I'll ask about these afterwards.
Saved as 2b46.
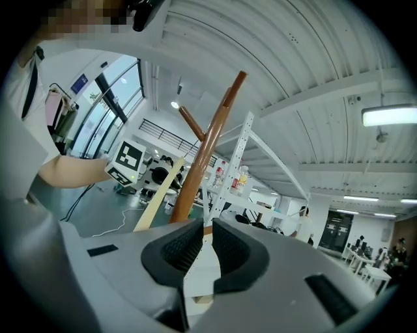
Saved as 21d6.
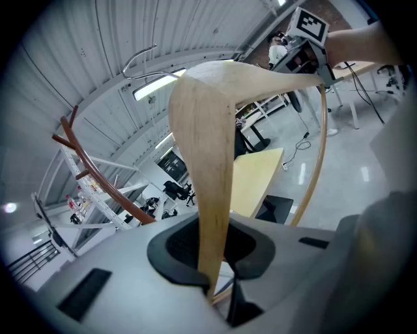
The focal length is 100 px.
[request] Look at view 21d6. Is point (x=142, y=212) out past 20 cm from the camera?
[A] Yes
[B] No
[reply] A
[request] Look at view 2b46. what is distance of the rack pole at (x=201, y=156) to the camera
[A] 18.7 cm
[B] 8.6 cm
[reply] A
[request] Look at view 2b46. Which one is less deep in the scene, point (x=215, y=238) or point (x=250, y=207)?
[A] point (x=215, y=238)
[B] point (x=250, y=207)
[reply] A
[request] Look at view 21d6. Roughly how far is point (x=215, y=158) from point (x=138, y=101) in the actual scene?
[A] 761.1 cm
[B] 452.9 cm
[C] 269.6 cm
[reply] C
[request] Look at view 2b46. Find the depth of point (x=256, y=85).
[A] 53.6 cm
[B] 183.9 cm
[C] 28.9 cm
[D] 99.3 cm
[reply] D
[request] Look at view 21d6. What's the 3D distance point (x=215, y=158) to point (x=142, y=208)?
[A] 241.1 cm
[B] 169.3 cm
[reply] B
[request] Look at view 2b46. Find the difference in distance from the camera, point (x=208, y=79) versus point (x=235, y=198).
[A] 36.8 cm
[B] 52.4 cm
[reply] B
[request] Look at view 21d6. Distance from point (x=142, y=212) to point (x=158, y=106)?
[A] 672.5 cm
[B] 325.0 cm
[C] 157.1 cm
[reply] B
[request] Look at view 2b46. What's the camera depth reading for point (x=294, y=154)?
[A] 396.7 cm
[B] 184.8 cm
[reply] B
